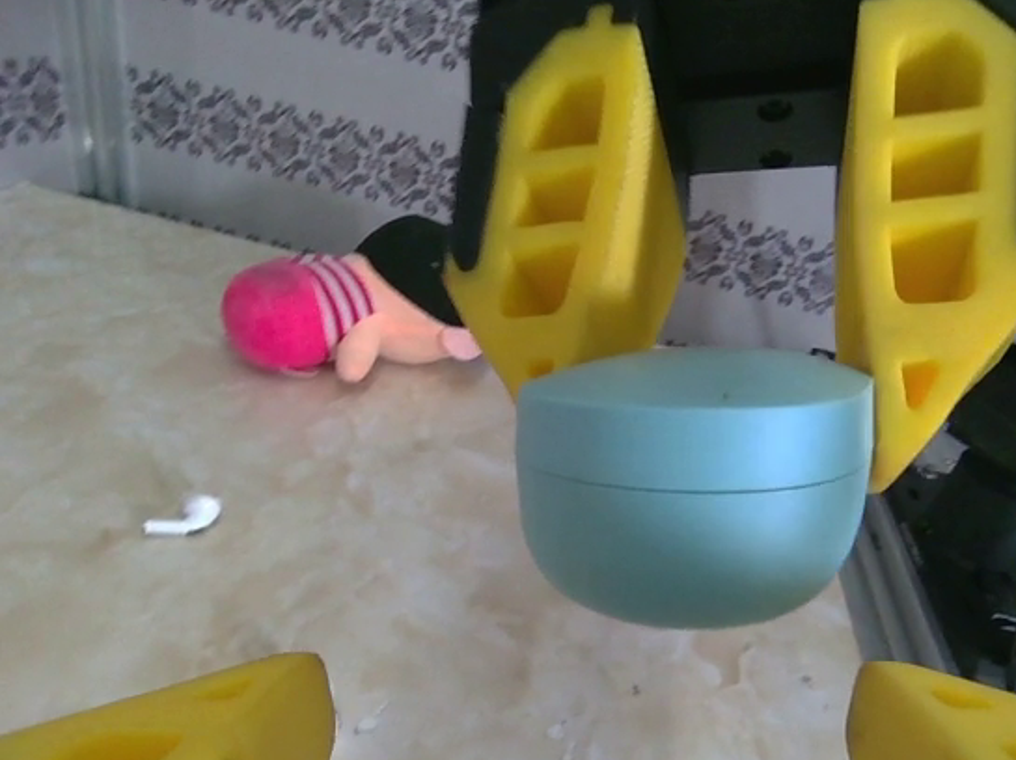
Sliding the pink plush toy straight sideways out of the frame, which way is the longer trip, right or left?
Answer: right
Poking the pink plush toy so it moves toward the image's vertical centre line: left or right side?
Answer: left
